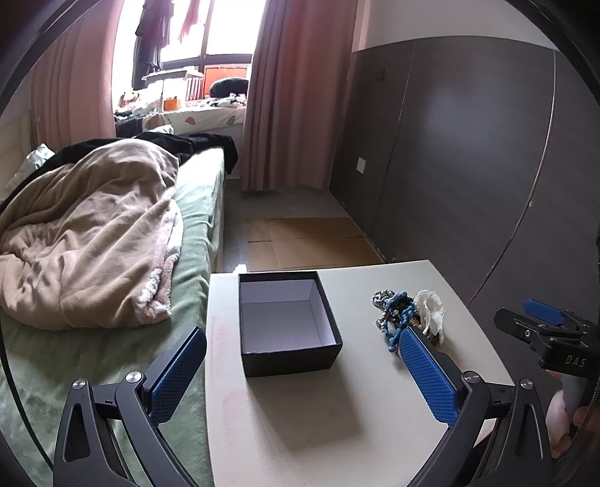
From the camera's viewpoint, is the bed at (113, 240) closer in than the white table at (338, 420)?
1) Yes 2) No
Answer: 2)
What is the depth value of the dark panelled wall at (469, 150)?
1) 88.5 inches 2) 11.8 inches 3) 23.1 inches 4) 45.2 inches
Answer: 3)
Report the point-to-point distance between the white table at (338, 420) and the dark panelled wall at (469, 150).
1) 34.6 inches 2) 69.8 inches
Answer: 1)
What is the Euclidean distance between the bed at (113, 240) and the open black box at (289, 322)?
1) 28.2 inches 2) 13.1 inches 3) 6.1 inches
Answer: 2)
